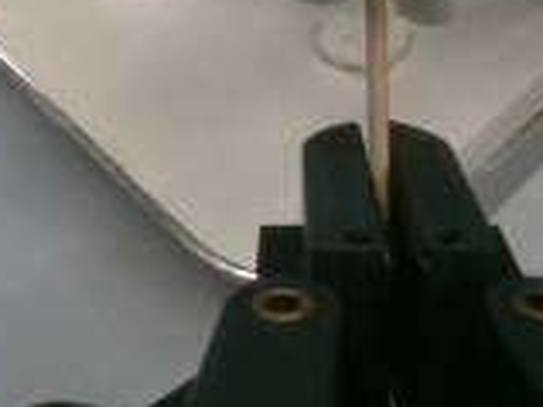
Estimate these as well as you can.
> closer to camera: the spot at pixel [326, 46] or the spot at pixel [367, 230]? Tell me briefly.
The spot at pixel [367, 230] is closer.
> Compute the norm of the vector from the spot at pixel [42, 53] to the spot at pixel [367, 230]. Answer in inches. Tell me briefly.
Best guess: 5.6 inches.
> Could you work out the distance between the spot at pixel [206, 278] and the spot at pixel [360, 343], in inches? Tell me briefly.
I get 3.5 inches.
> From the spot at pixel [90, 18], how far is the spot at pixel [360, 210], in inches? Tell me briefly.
Somewhere around 5.7 inches.
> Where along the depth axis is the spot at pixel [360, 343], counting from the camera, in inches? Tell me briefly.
About 3.0 inches from the camera.
